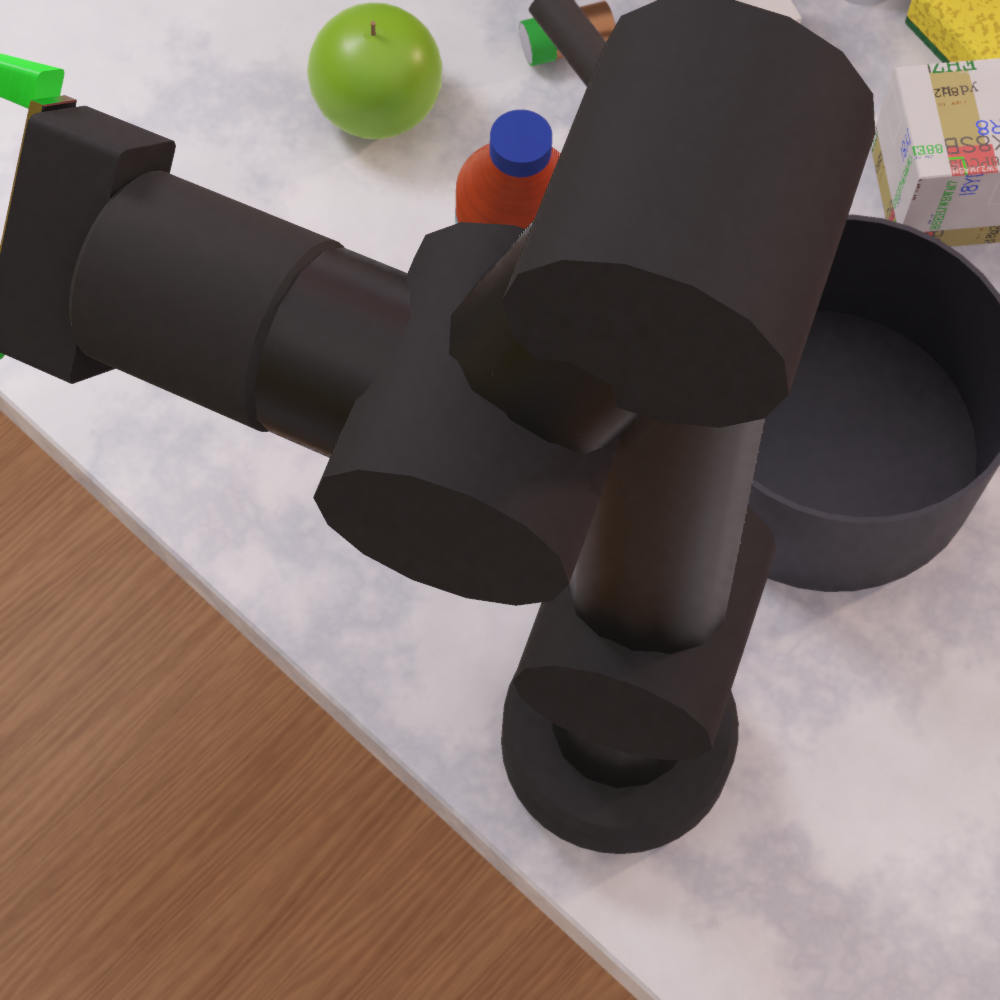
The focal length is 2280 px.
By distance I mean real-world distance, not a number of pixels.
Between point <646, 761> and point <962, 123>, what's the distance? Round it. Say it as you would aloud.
thirty-nine centimetres

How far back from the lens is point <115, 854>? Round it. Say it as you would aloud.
one hundred eighty-nine centimetres

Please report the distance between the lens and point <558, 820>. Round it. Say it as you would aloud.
one hundred eight centimetres

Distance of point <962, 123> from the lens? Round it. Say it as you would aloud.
one hundred nineteen centimetres

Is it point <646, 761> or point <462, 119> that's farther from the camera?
point <462, 119>

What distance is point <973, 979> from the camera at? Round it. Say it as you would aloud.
one hundred nine centimetres

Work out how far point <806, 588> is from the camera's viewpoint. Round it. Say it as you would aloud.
one hundred seventeen centimetres

